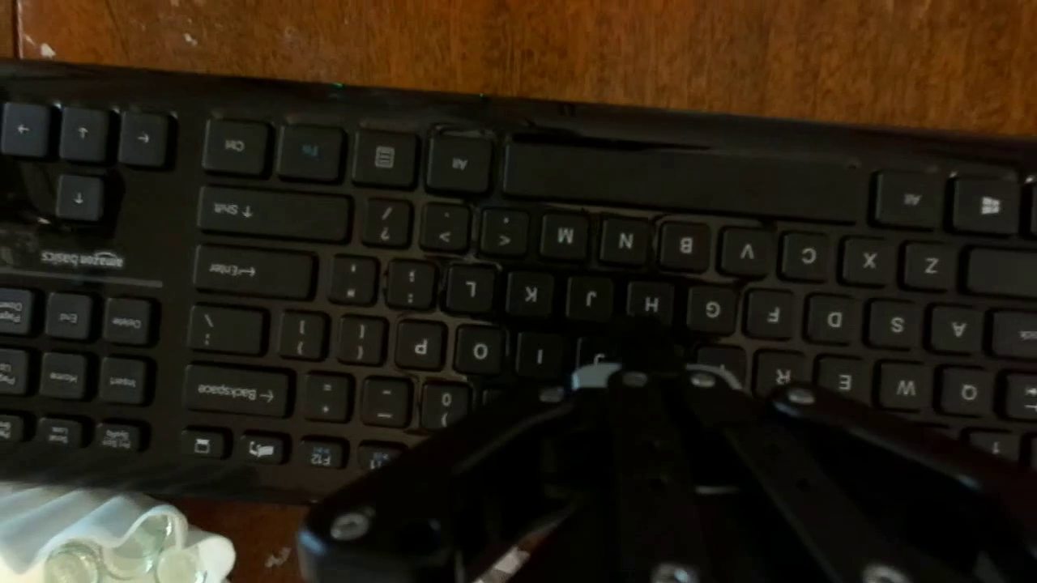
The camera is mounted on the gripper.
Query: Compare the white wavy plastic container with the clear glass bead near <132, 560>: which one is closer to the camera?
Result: The white wavy plastic container.
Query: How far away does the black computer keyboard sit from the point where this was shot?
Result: 7.4 in.
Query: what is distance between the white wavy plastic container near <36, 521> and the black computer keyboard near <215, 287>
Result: 3.3 in.
